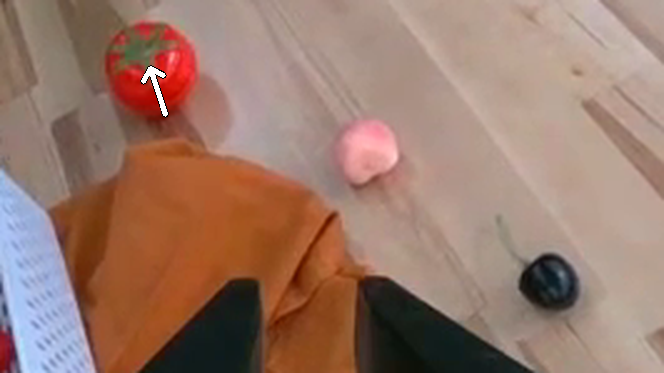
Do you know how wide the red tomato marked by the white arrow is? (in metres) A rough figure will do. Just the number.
0.05

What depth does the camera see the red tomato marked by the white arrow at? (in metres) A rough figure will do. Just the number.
0.47

